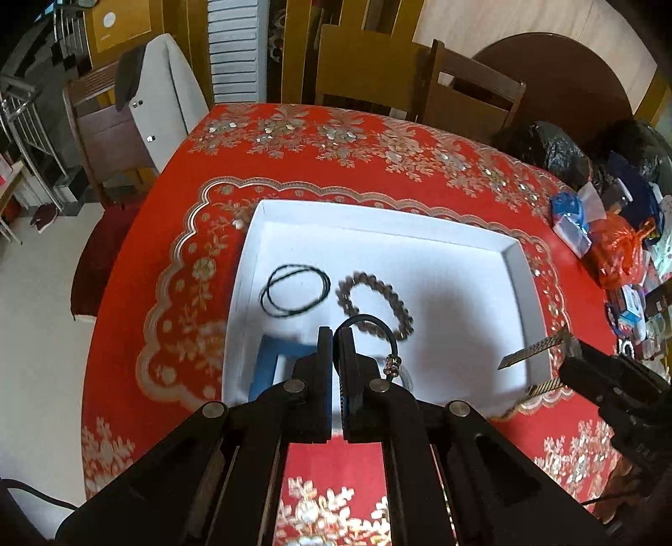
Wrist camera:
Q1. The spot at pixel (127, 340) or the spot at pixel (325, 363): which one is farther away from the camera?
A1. It's the spot at pixel (127, 340).

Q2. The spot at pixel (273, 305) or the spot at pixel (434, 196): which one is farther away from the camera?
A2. It's the spot at pixel (434, 196).

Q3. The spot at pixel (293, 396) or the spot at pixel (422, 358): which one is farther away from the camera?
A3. It's the spot at pixel (422, 358).

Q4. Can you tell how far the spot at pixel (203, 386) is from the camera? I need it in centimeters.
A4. Its depth is about 19.3cm.

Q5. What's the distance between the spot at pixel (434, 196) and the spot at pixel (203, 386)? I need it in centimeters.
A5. Approximately 37.1cm.

